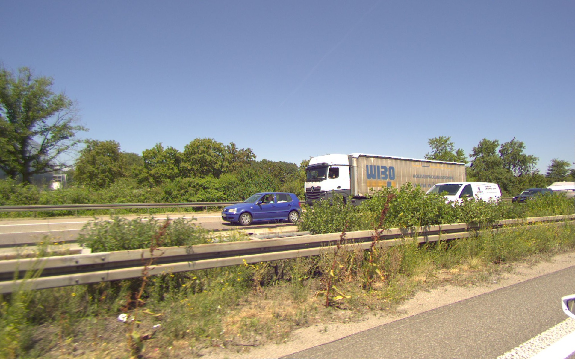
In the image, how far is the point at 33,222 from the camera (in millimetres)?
6042

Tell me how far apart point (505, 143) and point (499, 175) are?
917 centimetres

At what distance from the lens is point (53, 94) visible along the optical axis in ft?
102

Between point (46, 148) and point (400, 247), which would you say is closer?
point (400, 247)

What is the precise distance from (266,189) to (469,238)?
22242mm

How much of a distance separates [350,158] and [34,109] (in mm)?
32208

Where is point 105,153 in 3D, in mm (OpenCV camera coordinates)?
(-31697, -4693, 50864)

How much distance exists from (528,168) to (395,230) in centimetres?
7107

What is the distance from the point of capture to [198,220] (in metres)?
13.9

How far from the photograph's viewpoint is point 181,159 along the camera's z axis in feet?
184

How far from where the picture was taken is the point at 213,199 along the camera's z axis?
2466 centimetres

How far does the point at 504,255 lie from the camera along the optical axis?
237 inches

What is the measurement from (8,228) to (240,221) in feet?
27.2

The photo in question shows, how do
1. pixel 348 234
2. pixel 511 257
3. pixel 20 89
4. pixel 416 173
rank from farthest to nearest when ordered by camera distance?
1. pixel 20 89
2. pixel 416 173
3. pixel 511 257
4. pixel 348 234

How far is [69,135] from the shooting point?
31.7 m

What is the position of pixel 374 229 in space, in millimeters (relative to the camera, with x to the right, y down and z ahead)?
(1193, 651, 4140)

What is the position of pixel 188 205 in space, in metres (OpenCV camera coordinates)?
(-8.16, 1.88, 23.75)

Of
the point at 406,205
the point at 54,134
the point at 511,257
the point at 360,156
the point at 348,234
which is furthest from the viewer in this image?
the point at 54,134

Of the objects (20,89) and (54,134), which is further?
(54,134)

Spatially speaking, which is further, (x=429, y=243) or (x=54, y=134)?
(x=54, y=134)

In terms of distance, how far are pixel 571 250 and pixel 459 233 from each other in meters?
3.35

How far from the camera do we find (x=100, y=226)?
141 inches

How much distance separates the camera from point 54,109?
3370cm
